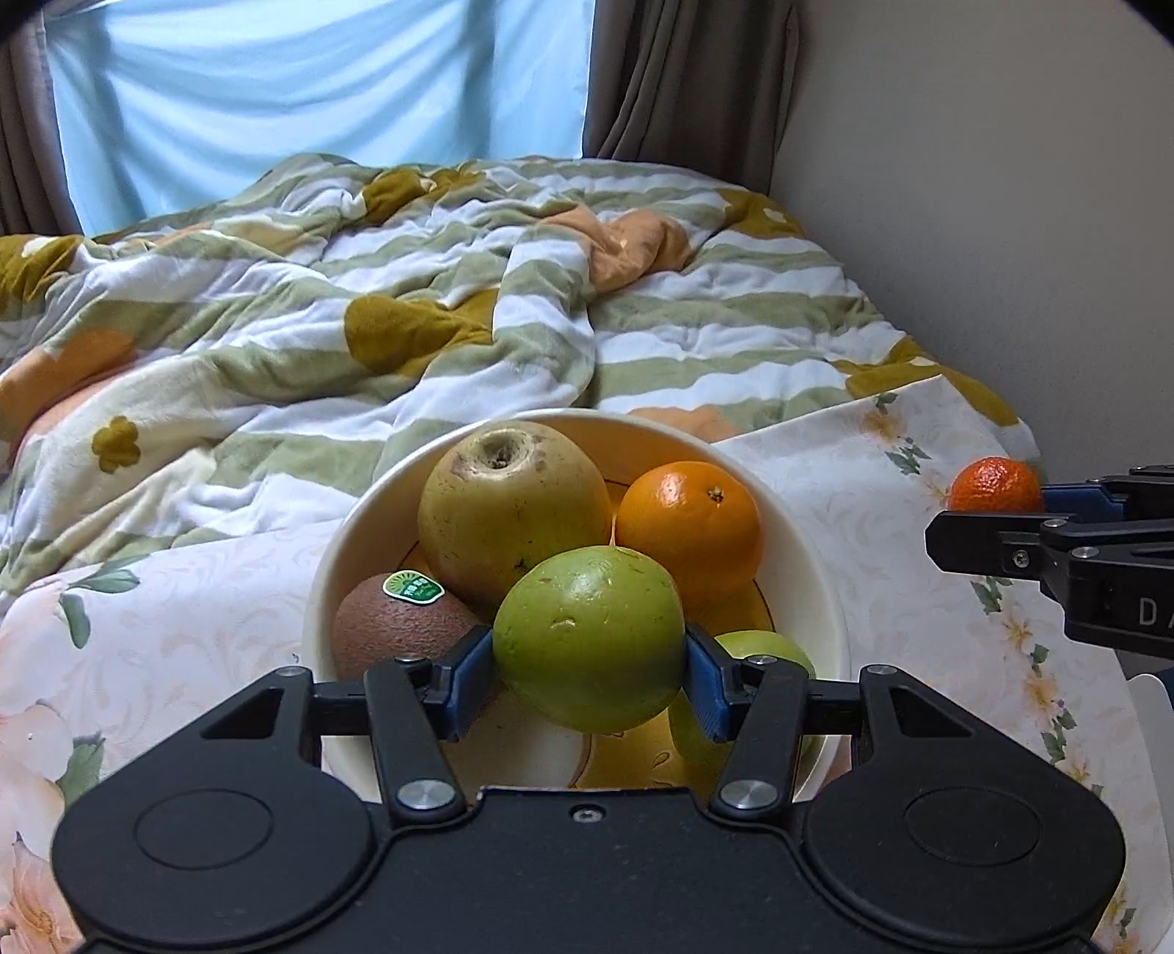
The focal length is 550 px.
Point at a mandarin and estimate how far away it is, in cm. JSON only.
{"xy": [687, 514], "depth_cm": 19.4}
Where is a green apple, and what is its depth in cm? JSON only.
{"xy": [588, 637], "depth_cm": 12.0}
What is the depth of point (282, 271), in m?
0.595
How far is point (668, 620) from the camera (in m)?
0.126
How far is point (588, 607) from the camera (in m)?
0.122
